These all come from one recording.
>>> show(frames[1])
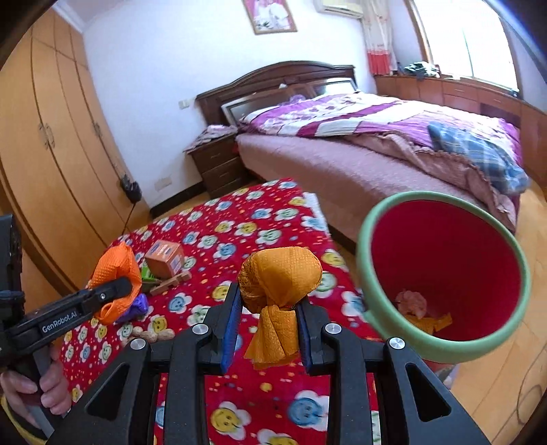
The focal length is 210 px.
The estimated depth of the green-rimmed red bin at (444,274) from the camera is 28.5 centimetres.
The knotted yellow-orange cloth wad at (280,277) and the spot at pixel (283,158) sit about 105.5 centimetres from each other.
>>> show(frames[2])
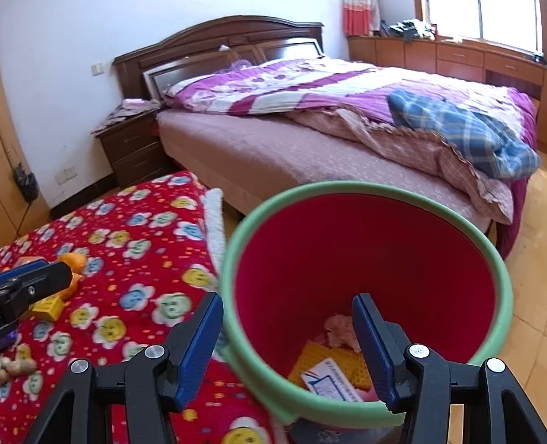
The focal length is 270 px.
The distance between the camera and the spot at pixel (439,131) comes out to 45.3 centimetres.
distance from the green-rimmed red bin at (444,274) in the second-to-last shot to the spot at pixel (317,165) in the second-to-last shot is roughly 66.6 centimetres
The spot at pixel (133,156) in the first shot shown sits 167.2 centimetres from the camera.
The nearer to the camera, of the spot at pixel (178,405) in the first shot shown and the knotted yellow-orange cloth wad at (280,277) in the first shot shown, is the spot at pixel (178,405) in the first shot shown.
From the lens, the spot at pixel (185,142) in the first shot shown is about 184.4 centimetres away.
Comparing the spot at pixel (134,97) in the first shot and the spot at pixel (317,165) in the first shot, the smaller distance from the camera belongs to the spot at pixel (317,165) in the first shot.
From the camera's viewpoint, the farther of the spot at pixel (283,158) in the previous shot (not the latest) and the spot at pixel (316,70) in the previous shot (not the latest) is the spot at pixel (316,70) in the previous shot (not the latest).
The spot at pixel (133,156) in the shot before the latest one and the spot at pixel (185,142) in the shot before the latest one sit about 54.9 centimetres from each other.
